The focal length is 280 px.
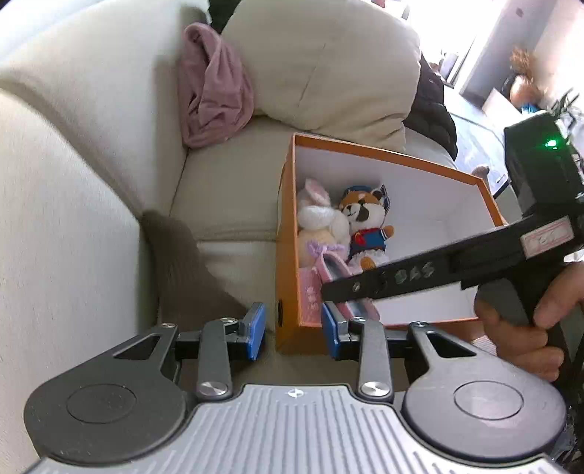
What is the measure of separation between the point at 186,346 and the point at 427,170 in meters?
0.34

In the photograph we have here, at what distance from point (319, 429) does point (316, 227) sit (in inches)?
10.08

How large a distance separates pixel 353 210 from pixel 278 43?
33.2cm

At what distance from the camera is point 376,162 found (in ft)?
1.05

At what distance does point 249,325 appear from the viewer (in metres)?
0.11

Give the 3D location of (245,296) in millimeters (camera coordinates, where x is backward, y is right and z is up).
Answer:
(-305, -53, -67)

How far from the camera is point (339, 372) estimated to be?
0.876 feet

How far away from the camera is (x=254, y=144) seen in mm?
426

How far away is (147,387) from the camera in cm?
5.3

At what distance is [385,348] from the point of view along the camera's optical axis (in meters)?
0.08

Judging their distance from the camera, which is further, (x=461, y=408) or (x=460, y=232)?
(x=460, y=232)

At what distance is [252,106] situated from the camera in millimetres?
422

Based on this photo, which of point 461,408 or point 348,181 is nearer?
point 461,408

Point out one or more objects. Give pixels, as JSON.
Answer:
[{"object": "beige sofa", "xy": [108, 151]}, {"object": "orange box", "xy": [386, 149]}]

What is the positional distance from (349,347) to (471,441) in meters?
0.07

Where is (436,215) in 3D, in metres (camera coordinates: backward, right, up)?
(-0.396, 0.229, 0.035)

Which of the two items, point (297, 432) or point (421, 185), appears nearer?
point (297, 432)

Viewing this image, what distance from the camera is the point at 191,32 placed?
0.32 meters
